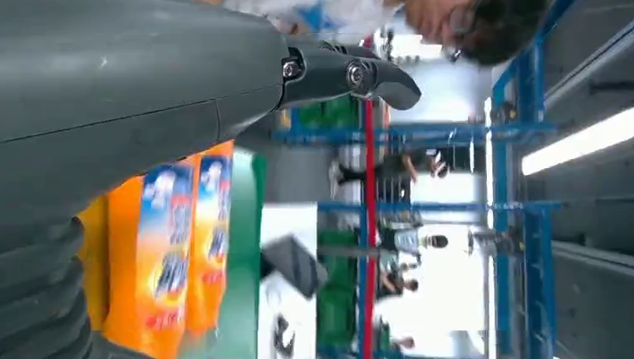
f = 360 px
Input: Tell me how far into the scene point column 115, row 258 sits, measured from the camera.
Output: 376 mm
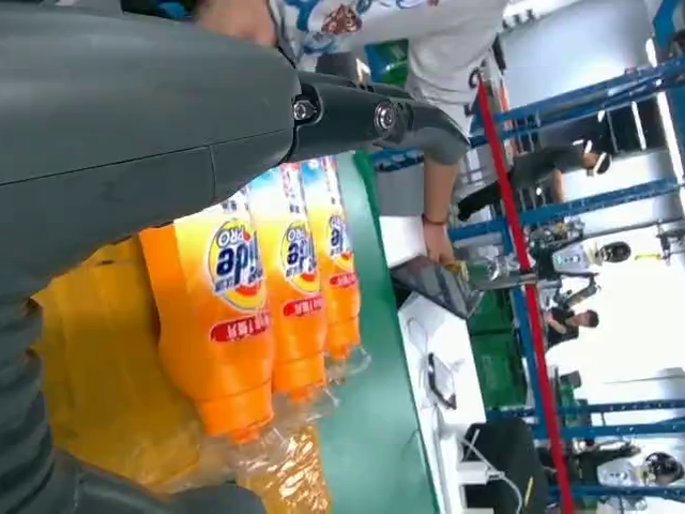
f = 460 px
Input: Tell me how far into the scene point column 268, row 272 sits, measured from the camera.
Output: 376 mm
